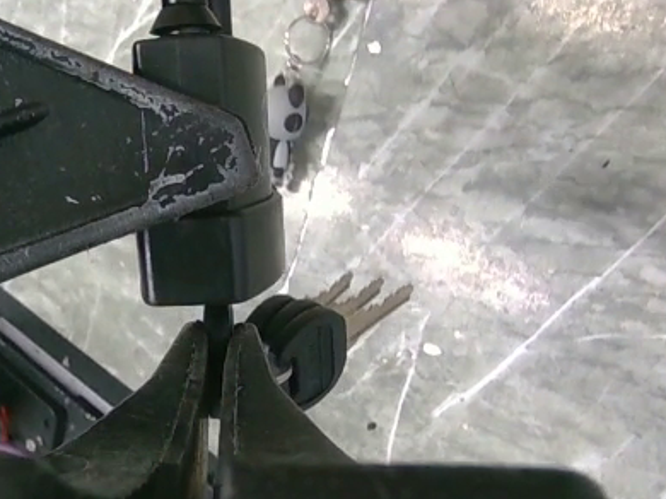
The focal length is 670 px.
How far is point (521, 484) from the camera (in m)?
0.033
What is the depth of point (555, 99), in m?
0.266
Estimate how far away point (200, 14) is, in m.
0.118
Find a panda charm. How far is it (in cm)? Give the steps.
Position in the image: (289, 93)
Endpoints: (286, 72), (286, 183)
Size in pixels = 183 - 72 = 111 px
Real size ≈ 5.5 cm
Distance from the camera = focal length · real size / size in pixels = 670 · 5.5 / 111 = 33.2 cm
